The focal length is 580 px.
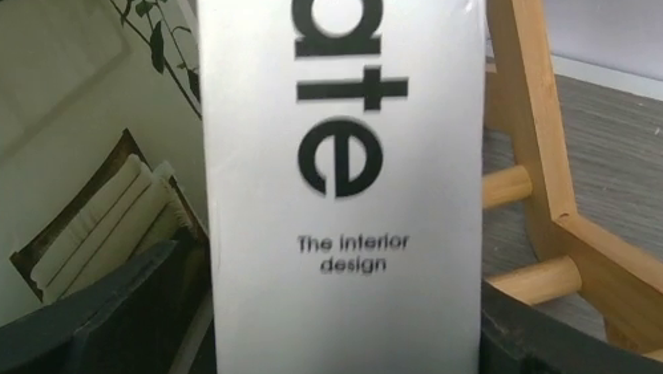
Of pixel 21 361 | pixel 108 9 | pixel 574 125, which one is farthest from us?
pixel 574 125

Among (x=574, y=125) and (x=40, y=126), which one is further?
(x=574, y=125)

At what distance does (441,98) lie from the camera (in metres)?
0.080

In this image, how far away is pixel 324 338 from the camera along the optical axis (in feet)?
0.281

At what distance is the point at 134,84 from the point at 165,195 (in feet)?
0.108

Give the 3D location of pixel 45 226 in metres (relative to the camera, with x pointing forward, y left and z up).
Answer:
(0.130, 0.066, -0.009)

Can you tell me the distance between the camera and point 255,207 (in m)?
0.082

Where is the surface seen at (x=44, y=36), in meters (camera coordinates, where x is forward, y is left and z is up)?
(0.131, 0.067, 0.035)

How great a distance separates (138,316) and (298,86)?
61 mm

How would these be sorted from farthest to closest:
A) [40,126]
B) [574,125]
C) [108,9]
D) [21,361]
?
1. [574,125]
2. [108,9]
3. [40,126]
4. [21,361]

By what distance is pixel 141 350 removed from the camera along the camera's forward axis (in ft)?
0.377

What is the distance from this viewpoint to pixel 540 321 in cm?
9.5

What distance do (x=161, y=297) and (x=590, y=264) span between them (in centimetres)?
17.1

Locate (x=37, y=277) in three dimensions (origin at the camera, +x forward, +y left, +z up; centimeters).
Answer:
(12.8, 6.7, -2.1)

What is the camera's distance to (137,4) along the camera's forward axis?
16.2 centimetres

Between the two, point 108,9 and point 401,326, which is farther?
point 108,9

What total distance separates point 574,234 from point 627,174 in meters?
0.087

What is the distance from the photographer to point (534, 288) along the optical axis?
23.8cm

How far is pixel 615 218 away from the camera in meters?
0.287

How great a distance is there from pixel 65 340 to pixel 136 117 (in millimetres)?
88

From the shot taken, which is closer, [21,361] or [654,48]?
[21,361]

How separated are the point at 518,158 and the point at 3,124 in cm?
21.2

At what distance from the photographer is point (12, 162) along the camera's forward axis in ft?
0.403
